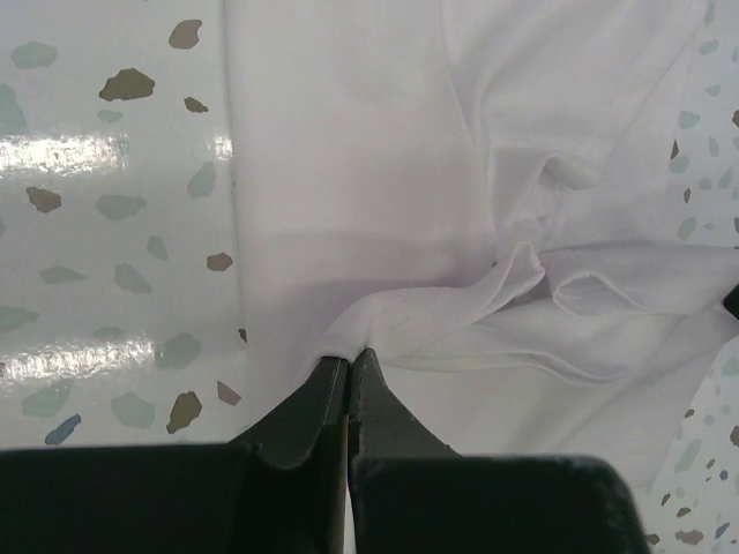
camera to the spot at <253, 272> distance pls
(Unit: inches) About 7.6 in.
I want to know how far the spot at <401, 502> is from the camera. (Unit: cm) 3.1 cm from the camera.
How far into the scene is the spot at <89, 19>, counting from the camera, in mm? It's roughly 159 mm from the lens.
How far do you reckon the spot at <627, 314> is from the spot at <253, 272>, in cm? Just about 15.9 cm.
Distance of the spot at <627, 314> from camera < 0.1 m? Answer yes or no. No
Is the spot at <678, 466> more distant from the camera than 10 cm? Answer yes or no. Yes
